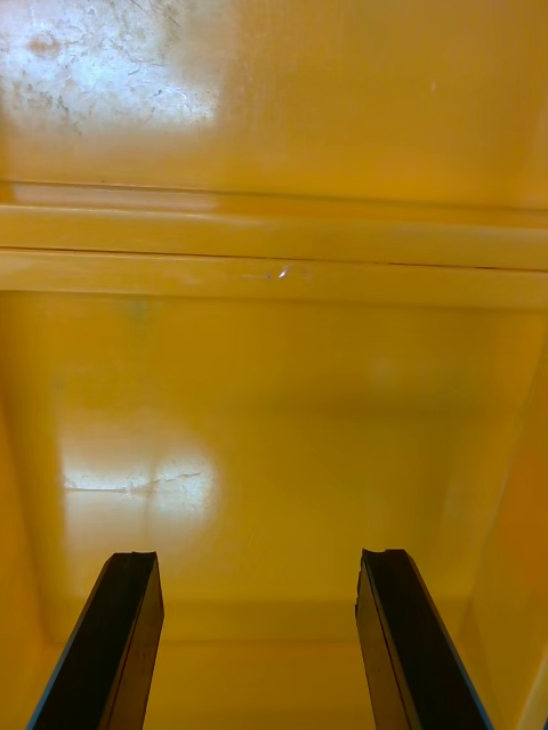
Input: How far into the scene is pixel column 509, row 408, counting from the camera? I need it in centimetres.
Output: 26.1 centimetres from the camera.
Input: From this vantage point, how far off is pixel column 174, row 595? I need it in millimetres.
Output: Pixel column 174, row 595 sits about 305 millimetres away.
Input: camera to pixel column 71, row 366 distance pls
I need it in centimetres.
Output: Somewhere near 24.2 centimetres.
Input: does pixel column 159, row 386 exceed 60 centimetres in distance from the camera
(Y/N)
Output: N
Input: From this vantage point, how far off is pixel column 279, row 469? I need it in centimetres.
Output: It's 27.0 centimetres away.
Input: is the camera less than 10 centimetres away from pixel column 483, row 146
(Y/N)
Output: N
